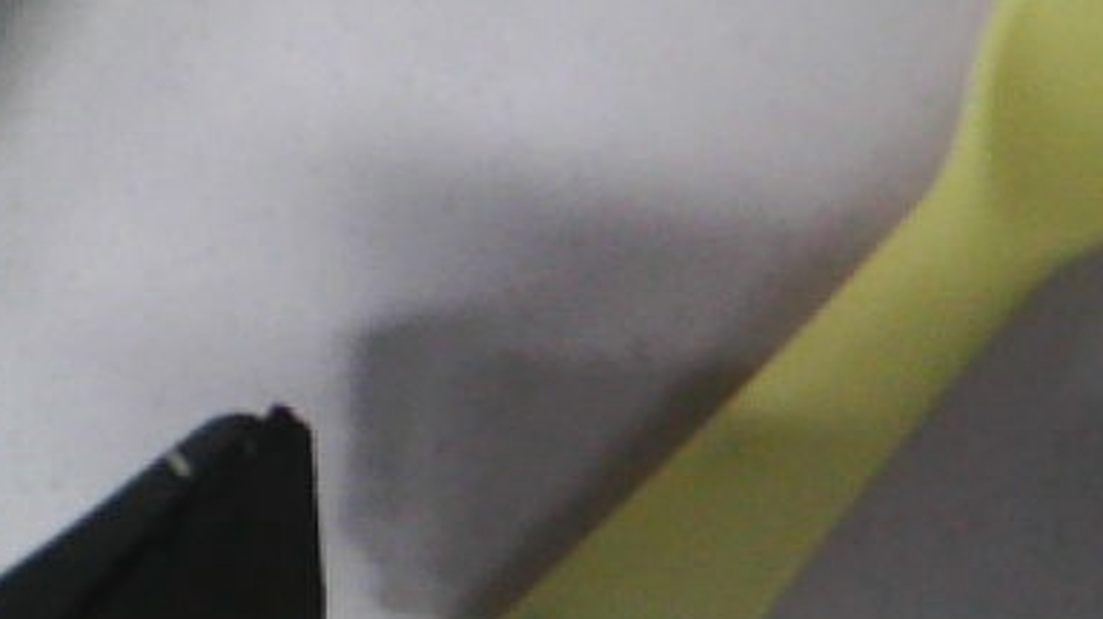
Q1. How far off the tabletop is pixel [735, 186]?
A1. 0 cm

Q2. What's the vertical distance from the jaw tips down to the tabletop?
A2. 2 cm

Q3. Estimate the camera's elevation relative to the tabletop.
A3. 13 cm

